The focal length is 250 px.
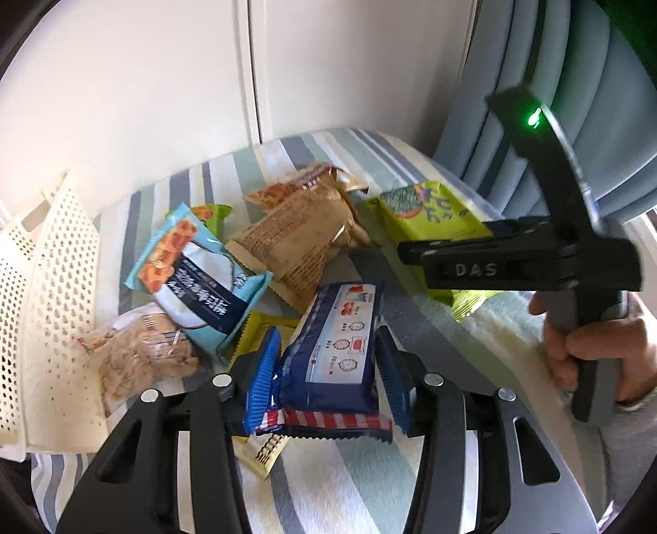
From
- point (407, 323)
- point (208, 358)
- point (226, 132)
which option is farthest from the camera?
point (226, 132)

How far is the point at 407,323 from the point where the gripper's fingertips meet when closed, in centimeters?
8.2

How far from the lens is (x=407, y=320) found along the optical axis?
0.185 meters

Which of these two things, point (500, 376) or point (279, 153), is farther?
point (279, 153)

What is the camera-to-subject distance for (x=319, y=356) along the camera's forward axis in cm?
10.5

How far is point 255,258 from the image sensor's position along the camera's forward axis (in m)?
0.177

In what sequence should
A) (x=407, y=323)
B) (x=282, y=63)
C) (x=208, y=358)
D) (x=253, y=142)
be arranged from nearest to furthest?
1. (x=208, y=358)
2. (x=407, y=323)
3. (x=282, y=63)
4. (x=253, y=142)

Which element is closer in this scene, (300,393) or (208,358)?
(300,393)

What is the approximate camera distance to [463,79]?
276mm

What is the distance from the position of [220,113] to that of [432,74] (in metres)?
0.375

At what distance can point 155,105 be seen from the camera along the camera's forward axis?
0.198 metres

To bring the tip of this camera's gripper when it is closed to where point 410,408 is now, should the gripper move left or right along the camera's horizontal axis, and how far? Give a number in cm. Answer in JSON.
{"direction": "right", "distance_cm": 2.7}

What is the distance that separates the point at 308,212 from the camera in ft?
0.619

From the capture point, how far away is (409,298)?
197mm

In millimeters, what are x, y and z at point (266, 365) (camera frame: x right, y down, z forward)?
(-23, 37, 91)

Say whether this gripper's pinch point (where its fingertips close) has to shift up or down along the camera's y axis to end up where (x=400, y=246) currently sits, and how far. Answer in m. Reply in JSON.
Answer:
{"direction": "up", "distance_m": 0.052}

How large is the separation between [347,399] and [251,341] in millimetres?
100

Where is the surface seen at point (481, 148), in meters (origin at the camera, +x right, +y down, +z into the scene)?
(0.252, -0.195, 0.318)

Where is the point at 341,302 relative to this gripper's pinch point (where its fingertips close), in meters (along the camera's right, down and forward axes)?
(0.009, -0.016, 0.016)

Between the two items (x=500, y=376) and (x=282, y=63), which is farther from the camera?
(x=282, y=63)

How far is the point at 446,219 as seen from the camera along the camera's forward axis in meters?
0.193

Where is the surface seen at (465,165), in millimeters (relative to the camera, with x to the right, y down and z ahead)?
(239, -178, 361)

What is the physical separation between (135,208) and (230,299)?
0.733 ft

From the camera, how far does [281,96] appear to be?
0.913 feet

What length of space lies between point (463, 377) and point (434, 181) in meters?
0.176

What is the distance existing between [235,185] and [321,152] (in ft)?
0.404

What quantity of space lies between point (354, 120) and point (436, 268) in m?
0.343
